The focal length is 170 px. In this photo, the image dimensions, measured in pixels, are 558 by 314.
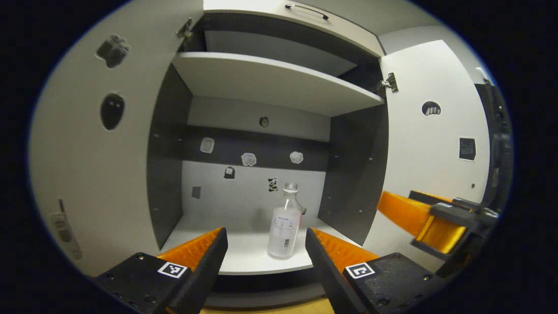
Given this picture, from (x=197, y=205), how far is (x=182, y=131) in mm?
261

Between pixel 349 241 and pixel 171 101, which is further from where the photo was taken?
pixel 349 241

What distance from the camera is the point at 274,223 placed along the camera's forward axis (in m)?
0.294

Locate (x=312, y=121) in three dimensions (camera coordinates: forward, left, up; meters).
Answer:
(0.550, -0.117, 0.142)

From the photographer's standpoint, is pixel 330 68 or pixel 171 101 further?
pixel 330 68

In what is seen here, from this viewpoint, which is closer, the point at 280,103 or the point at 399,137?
the point at 399,137

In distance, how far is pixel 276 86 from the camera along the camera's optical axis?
1.178ft

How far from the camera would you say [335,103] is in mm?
421

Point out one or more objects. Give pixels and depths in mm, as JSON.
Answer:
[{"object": "bottle", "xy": [285, 226], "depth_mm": 284}, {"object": "cabinet shelf", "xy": [248, 251], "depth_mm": 314}]

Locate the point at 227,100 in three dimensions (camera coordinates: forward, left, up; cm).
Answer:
(46.5, 16.0, 20.1)

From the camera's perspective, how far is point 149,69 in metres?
0.124

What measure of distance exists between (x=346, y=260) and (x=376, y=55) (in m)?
0.506

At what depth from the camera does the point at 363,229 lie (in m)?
0.347

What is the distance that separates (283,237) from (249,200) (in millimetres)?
235

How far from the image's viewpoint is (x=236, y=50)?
40.4 centimetres

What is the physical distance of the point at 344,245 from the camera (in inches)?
4.11

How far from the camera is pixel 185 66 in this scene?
24.2cm

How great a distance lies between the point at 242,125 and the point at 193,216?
36.8 cm
